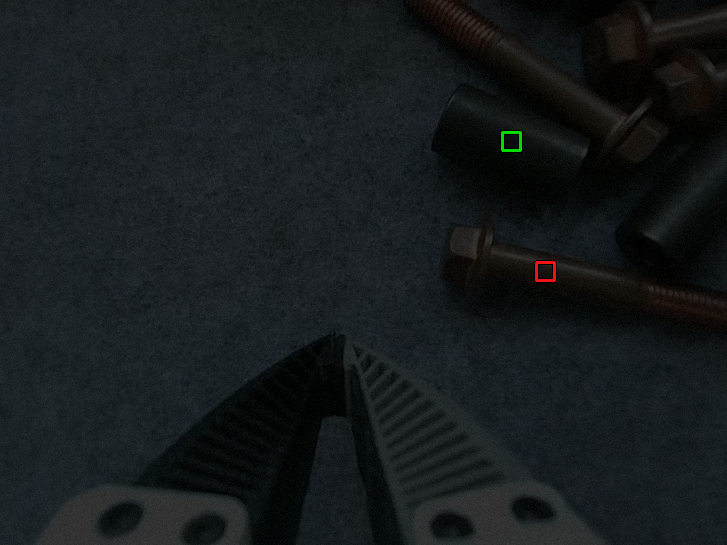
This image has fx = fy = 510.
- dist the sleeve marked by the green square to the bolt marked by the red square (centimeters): 4.1
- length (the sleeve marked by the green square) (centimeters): 4.5
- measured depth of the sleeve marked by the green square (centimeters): 15.7
